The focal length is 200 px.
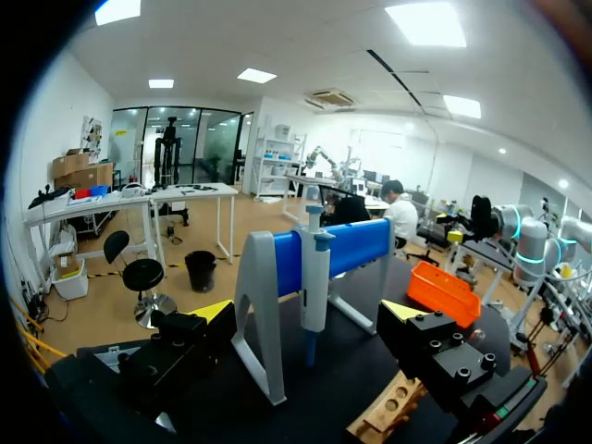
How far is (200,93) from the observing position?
3550mm

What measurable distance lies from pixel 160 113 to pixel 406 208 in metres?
5.861

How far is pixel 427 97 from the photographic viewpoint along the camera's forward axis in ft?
6.983

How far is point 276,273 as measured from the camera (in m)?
0.191

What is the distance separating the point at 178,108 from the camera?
366.8 centimetres

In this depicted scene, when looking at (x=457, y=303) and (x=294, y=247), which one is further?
(x=457, y=303)

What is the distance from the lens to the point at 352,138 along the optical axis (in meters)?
5.727

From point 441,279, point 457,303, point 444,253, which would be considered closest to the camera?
point 457,303

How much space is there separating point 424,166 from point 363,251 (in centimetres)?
542.6

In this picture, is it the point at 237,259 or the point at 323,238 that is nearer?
the point at 323,238

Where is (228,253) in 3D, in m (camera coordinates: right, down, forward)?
(-0.835, 0.239, 1.991)

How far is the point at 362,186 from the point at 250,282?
239.6cm

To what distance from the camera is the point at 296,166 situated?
4.948 m

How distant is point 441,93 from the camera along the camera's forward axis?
5.911 feet

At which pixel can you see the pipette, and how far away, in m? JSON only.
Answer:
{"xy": [314, 272], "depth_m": 0.201}

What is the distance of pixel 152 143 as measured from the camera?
3.613 metres

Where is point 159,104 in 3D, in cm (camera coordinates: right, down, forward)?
(-379.1, -329.1, 320.2)

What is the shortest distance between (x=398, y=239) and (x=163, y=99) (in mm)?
5967
